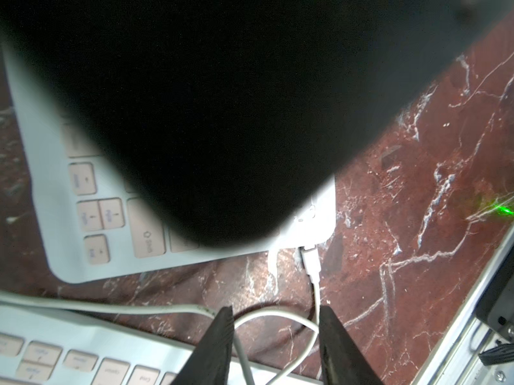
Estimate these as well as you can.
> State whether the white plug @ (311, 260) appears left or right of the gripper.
right
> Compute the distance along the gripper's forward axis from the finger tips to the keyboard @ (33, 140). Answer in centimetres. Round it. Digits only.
3
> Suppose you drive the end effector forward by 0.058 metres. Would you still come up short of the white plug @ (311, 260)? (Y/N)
N
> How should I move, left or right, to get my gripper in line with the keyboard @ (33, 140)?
left
